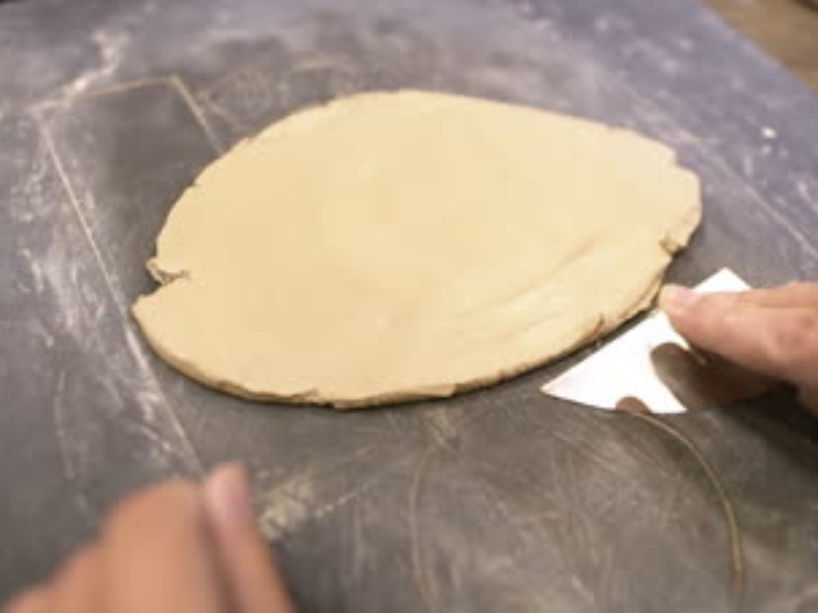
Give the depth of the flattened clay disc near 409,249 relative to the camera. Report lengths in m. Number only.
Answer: 0.485
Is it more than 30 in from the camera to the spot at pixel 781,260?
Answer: Nope.
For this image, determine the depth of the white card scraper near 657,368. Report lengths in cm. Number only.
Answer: 46.7
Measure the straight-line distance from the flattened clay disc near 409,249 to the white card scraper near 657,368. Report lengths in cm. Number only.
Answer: 10.3
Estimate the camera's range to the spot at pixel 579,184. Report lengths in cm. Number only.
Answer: 51.7
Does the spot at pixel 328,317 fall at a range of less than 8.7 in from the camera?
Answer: Nope.
